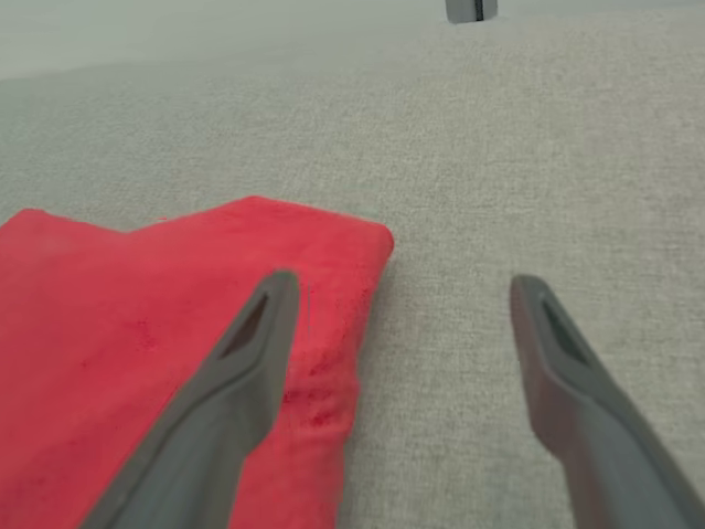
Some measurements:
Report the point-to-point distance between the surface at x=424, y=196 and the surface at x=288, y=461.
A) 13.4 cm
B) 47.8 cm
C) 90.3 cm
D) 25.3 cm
A
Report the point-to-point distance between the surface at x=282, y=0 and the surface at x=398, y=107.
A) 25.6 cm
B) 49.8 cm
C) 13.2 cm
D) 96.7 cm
B
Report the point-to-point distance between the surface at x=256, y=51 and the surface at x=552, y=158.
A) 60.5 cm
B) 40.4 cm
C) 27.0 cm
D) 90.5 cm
C
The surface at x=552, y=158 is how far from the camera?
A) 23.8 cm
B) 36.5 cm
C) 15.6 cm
A
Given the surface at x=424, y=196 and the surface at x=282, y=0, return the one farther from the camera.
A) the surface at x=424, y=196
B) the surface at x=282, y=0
B
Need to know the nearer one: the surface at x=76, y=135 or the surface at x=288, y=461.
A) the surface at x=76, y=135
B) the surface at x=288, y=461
B
